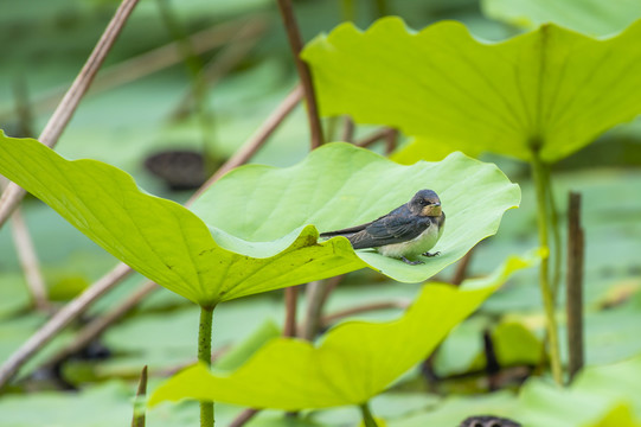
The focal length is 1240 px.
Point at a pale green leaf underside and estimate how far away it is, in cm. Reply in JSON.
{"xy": [341, 354], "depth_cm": 109.2}
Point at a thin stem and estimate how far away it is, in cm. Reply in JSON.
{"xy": [545, 269], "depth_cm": 156.9}
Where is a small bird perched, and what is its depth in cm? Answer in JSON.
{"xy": [402, 229], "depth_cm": 128.2}
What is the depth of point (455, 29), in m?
1.434
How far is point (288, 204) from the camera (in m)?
1.383
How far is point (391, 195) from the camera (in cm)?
134.4
